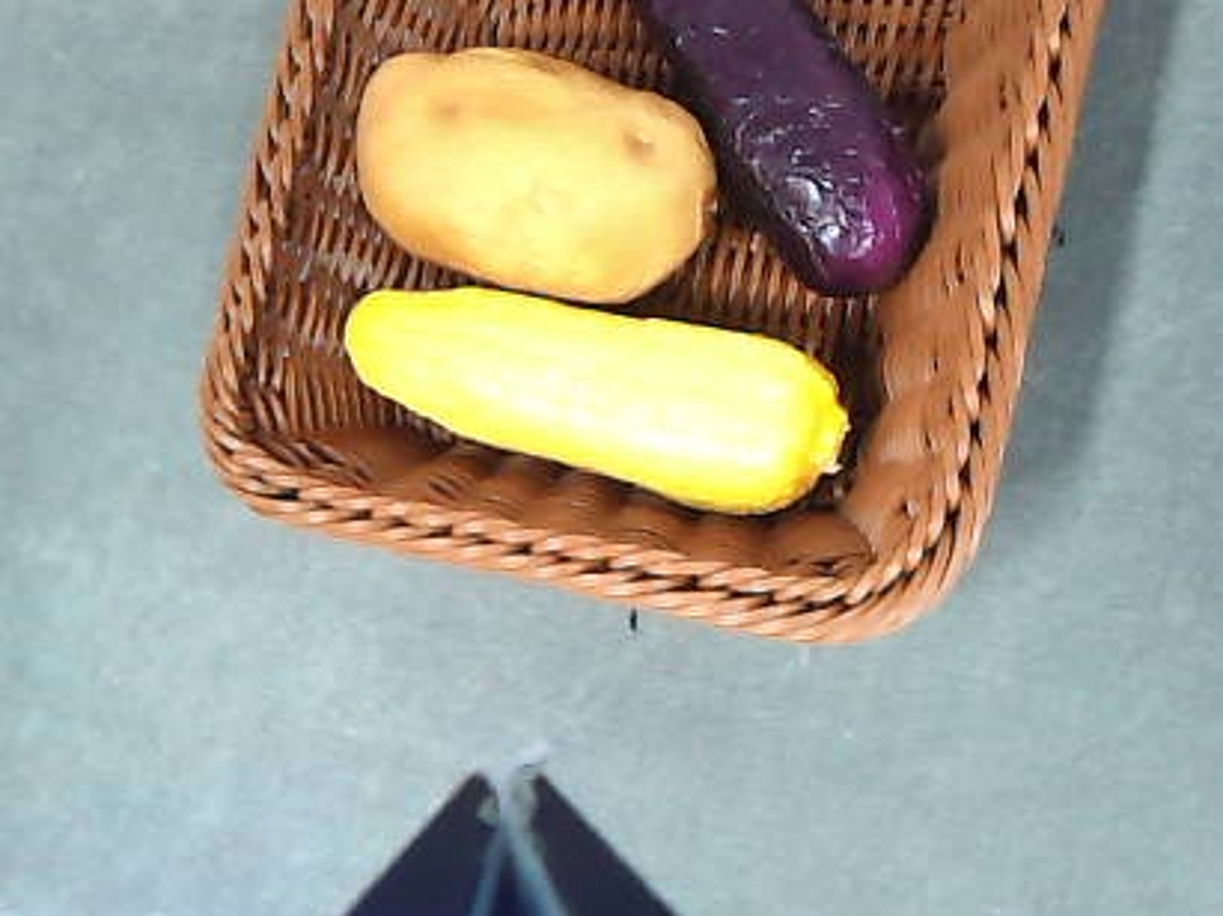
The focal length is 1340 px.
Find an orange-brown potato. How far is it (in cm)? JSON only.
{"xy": [516, 168], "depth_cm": 31.8}
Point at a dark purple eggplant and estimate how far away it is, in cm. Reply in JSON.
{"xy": [813, 153], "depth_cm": 31.9}
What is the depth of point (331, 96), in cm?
35.2
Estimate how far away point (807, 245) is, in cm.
32.5
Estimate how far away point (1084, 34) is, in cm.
29.8
